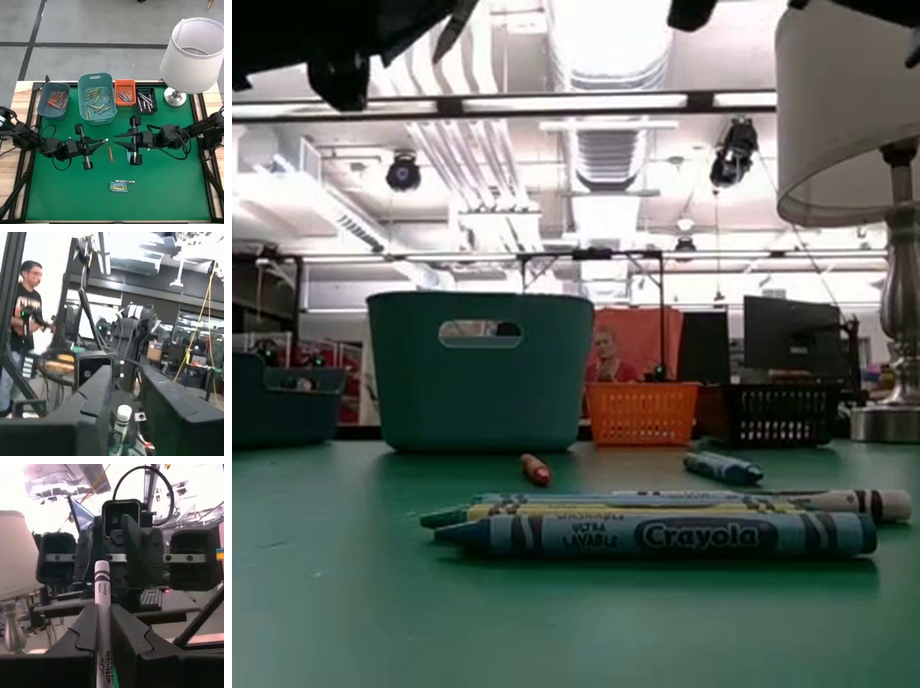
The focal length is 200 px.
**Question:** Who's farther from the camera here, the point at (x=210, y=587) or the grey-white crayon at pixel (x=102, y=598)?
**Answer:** Comparing the grey-white crayon at pixel (x=102, y=598) and the point at (x=210, y=587), the more distant object is the point at (x=210, y=587).

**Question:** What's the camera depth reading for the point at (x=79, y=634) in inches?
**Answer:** The point at (x=79, y=634) has a depth from the camera of 2.7 in.

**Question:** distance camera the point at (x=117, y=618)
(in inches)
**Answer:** The camera sees the point at (x=117, y=618) at a depth of 3.4 in.

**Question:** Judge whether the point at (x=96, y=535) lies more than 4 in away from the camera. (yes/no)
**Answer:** Yes.

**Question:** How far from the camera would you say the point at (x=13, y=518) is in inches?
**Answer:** The picture puts the point at (x=13, y=518) at a depth of 18.2 in.

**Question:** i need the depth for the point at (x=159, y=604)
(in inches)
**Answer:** Along the camera's viewing axis, the point at (x=159, y=604) is 38.0 in out.

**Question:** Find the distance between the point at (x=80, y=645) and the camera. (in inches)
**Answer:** From the viewpoint of this photo, the point at (x=80, y=645) is 2.4 in away.

